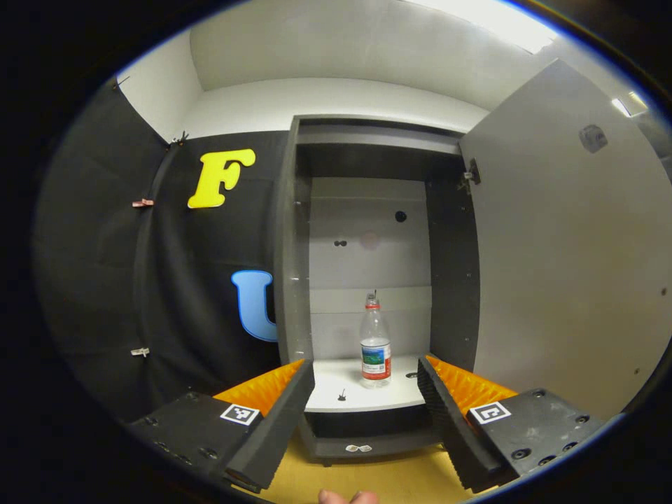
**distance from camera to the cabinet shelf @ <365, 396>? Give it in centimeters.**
37.1 centimeters

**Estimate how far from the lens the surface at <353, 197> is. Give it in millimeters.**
661 millimeters

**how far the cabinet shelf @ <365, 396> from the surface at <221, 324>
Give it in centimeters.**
63.9 centimeters

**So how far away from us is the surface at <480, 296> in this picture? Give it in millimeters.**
359 millimeters

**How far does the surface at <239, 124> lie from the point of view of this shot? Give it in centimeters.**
92.0 centimeters

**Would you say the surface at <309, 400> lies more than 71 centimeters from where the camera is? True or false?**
false

